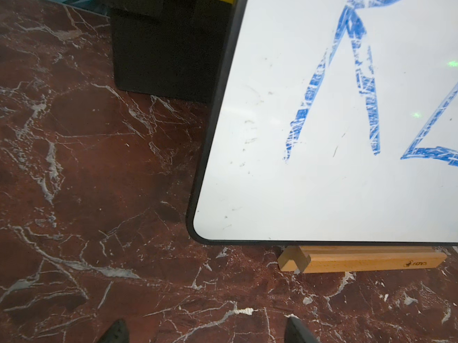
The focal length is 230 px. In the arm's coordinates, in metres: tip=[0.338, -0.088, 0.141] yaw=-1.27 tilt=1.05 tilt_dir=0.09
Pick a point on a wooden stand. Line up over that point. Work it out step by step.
Wooden stand: at (304, 258)
Spot straight below the gripper: (156, 337)
Error right in the picture ≈ 0.121 m
Error up in the picture ≈ 0.058 m
Picture right, in the arm's axes = (cos(yaw), sin(yaw)) = (cos(-1.27), sin(-1.27)) = (0.296, -0.955)
Picture up, in the arm's axes = (-sin(yaw), cos(yaw)) = (0.955, 0.296)
Move = error right · picture right + error up · picture up = 0.121 · (0.296, -0.955) + 0.058 · (0.955, 0.296) = (0.091, -0.098) m
Goal = tip + move = (0.338, -0.088) + (0.091, -0.098) = (0.429, -0.186) m
Length of the move = √(0.091² + (-0.098)²) = 0.134 m
Already lined up (within 0.02 m)? 0.134 ≥ 0.02, so no
